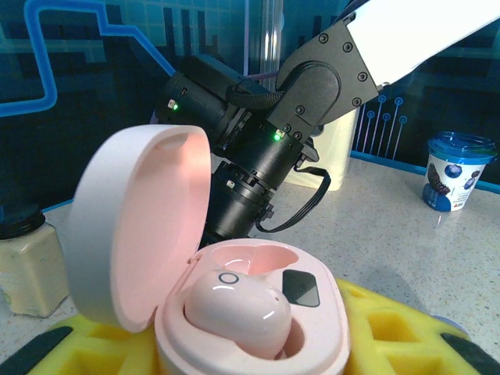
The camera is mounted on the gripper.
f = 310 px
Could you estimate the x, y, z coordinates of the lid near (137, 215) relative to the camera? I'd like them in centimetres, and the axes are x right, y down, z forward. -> (-2.5, 0.6, 6.8)
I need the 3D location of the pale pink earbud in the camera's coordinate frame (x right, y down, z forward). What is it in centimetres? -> (-0.4, 2.3, 5.9)
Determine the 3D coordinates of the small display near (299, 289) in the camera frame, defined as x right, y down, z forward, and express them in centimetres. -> (1.2, 2.5, 7.3)
